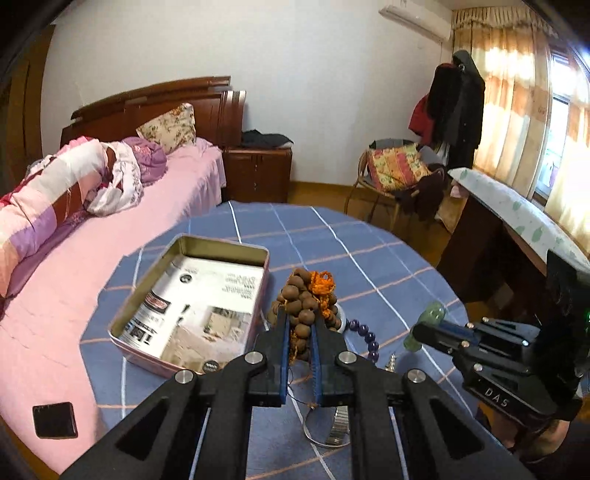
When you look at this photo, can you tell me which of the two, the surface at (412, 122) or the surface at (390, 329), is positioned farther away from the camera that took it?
Between the surface at (412, 122) and the surface at (390, 329), the one lying at greater depth is the surface at (412, 122).
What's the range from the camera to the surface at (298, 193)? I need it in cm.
The image puts the surface at (298, 193) at a depth of 208 cm.
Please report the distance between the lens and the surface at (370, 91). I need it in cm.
The image puts the surface at (370, 91) at a depth of 165 cm.
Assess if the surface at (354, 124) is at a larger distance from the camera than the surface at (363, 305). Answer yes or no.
Yes
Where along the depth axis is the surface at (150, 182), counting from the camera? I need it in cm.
The surface at (150, 182) lies at roughly 93 cm from the camera.
